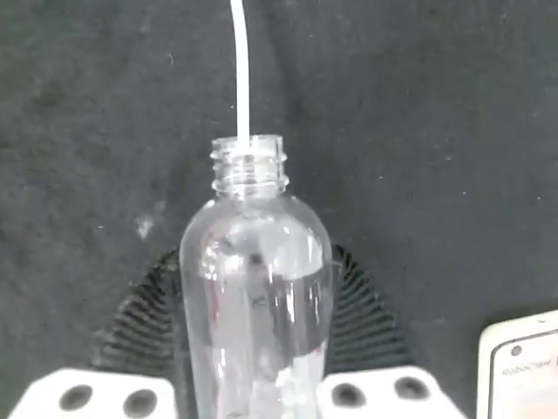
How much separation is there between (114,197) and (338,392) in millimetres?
95

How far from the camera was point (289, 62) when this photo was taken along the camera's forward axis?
0.137 m

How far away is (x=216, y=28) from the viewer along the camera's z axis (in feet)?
0.430

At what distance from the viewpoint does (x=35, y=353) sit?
14.3cm

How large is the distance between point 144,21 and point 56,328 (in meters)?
0.110

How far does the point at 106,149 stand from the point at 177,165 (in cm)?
2.3

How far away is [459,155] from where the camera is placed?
156 millimetres

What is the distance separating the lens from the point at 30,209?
130 millimetres

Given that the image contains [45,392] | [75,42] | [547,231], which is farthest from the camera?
[547,231]

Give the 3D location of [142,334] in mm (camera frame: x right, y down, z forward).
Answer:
(-31, 30, 94)

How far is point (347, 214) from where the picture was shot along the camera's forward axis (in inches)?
6.05

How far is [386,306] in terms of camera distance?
0.330ft

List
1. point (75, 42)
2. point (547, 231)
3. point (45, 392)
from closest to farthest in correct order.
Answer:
1. point (45, 392)
2. point (75, 42)
3. point (547, 231)

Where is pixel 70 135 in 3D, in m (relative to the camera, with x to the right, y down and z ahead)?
(-0.066, -0.023, 0.129)

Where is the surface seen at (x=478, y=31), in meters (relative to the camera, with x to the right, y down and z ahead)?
(0.075, -0.064, 0.146)

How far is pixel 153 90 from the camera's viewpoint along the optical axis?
131 millimetres

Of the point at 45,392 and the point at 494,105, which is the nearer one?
the point at 45,392

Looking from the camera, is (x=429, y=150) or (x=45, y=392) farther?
(x=429, y=150)

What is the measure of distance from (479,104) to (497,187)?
3.5cm

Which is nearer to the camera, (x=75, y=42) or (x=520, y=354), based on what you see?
(x=75, y=42)

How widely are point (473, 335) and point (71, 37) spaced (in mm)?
195

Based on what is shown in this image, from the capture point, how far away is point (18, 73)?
0.405ft

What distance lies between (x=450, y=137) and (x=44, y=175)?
0.478 ft
